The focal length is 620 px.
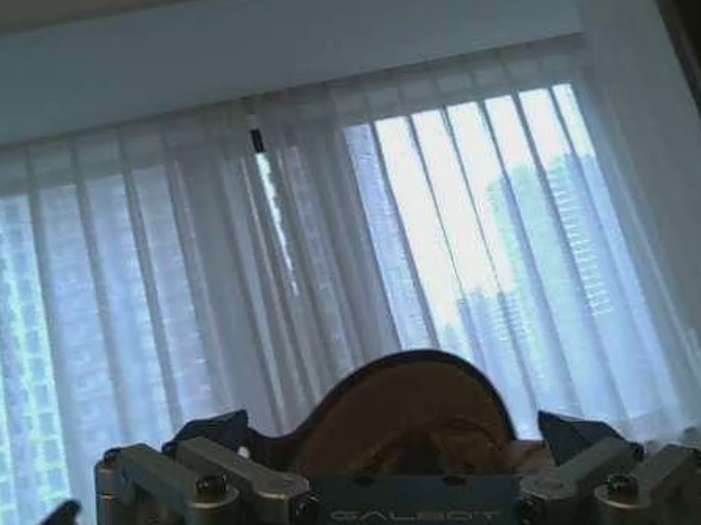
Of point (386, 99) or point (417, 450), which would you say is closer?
point (417, 450)

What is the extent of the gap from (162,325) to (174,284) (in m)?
0.175

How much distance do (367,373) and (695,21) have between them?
4.768ft

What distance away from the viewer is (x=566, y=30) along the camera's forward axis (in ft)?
8.711

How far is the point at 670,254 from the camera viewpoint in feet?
7.169

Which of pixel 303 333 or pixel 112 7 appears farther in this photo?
pixel 303 333

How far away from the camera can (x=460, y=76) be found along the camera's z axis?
2.884 metres

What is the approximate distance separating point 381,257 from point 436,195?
0.382 metres

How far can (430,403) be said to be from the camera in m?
1.834

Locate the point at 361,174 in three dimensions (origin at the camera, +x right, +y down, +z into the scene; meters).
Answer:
(0.051, -0.390, 2.746)

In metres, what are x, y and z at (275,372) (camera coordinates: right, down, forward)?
(-0.304, 0.447, 2.495)

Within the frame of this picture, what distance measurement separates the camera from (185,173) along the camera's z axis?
267.3cm

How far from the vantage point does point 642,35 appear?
206.5 centimetres

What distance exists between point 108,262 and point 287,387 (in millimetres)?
904

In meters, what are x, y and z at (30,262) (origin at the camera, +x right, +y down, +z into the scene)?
(-1.310, 0.001, 2.535)

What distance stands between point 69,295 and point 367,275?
122.5 cm

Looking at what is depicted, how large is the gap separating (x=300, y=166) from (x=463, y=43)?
0.864 metres

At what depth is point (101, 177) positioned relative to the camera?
2638 mm

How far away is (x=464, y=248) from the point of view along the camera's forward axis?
2.681 m

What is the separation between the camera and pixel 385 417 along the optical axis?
1816 millimetres
